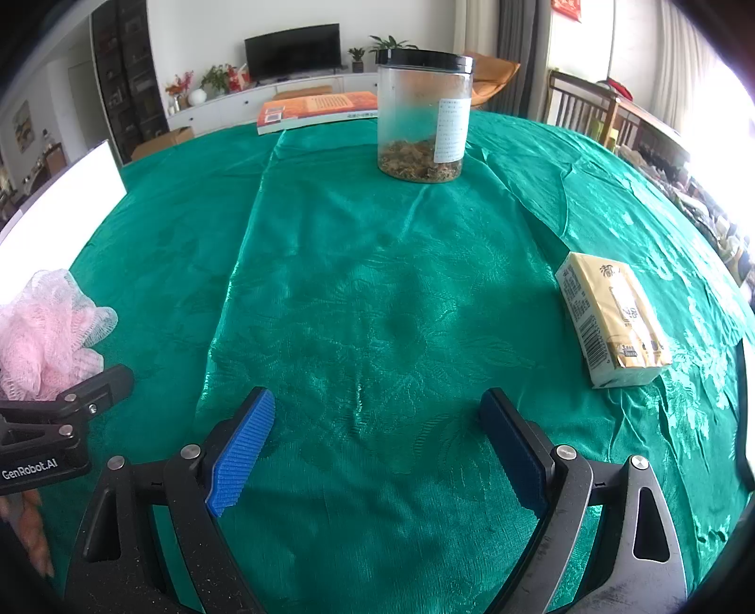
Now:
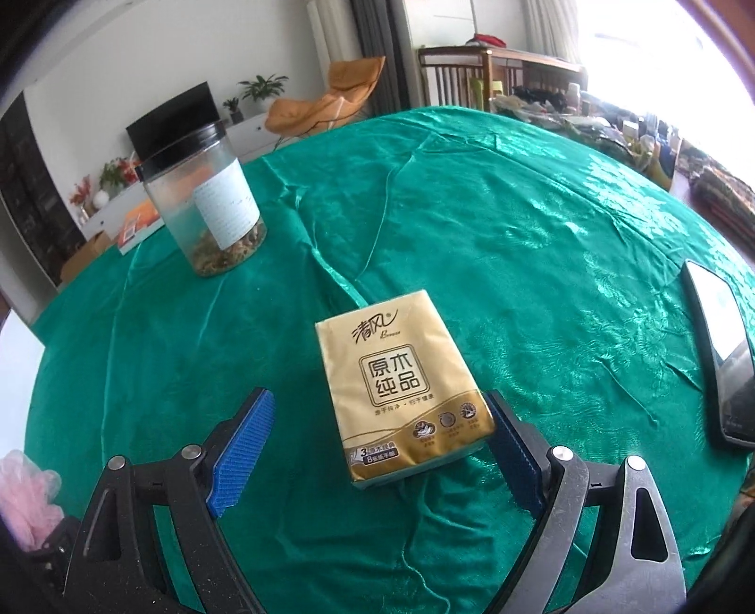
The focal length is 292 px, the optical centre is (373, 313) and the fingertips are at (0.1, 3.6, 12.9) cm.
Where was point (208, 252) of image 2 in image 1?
[404, 160]
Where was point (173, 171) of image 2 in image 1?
[424, 73]
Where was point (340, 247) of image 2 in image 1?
[539, 210]
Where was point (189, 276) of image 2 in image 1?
[373, 172]
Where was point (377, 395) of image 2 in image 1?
[624, 314]
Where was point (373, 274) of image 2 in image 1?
[569, 241]
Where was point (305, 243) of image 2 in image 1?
[511, 193]
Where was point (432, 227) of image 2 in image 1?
[600, 229]
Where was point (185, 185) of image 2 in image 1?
[429, 92]
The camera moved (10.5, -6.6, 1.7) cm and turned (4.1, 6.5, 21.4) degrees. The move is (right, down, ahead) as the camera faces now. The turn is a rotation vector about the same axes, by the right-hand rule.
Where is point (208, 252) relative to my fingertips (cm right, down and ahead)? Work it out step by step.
Same point in image 1: (404, 160)
Lens distortion: too large to triangulate
Estimated depth ≈ 21.4 cm
Right of the camera ≈ -13.9 cm
Down from the camera ≈ -5.1 cm
From the fingertips = (right, down, depth) - fingertips = (-13.9, -5.1, 21.4) - (0.1, 3.6, 12.9) = (-14.0, -8.7, 8.5) cm
If I closed now, would that point be between the fingertips? no
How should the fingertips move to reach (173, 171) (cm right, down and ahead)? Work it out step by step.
Same point in image 1: (424, 73)
Lens distortion: too large to triangulate
Estimated depth ≈ 15.8 cm
Right of the camera ≈ -14.6 cm
Down from the camera ≈ -10.4 cm
From the fingertips = (right, down, depth) - fingertips = (-14.6, -10.4, 15.8) - (0.1, 3.6, 12.9) = (-14.7, -14.0, 2.9) cm
If I closed now, would that point be between the fingertips? no
